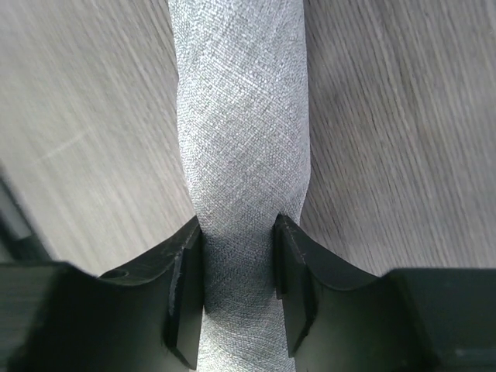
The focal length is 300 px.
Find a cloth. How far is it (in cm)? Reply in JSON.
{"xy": [242, 49], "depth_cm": 9.8}
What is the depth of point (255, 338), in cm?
12.1
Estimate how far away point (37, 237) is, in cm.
20.7
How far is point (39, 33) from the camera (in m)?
0.15
